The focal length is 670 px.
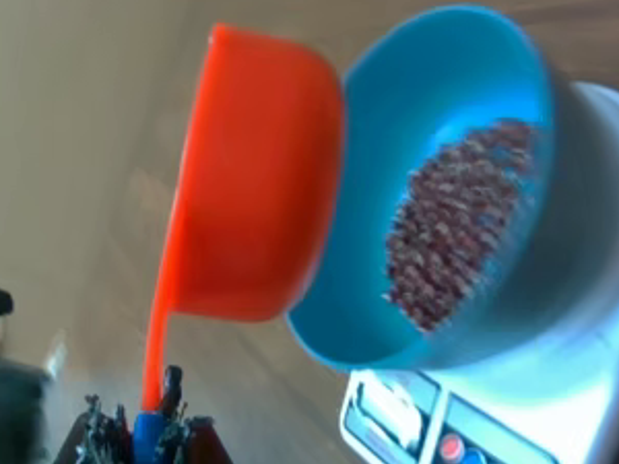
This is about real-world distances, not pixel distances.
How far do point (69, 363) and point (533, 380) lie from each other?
2.635 ft

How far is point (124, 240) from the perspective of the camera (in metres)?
0.93

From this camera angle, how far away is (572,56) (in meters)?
0.39

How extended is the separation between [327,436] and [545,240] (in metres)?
0.25

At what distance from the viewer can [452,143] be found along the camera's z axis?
37.3 centimetres

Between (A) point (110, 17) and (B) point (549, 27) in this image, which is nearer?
(B) point (549, 27)

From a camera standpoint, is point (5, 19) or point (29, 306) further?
point (29, 306)

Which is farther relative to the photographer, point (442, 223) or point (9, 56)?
point (9, 56)

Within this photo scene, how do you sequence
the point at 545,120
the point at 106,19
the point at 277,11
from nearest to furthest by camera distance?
the point at 545,120, the point at 277,11, the point at 106,19

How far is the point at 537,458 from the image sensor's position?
305 mm

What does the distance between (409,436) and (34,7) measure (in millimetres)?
815

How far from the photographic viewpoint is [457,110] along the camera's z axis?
1.191 ft

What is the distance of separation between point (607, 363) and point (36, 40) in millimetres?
869

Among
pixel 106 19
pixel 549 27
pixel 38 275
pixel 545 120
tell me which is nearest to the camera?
pixel 545 120

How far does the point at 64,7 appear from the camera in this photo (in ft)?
3.02

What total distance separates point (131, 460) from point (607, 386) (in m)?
0.26

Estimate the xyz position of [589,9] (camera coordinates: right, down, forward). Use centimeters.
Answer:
(14.5, -11.9, 38.9)

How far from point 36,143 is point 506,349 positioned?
0.85 metres

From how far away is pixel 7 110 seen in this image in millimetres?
924

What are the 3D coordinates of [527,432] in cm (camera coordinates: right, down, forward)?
(8.9, 8.4, 31.1)

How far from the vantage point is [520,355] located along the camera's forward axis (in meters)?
0.30

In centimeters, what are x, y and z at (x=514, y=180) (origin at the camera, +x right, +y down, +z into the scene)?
(8.9, -2.4, 32.5)

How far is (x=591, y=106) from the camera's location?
0.959ft
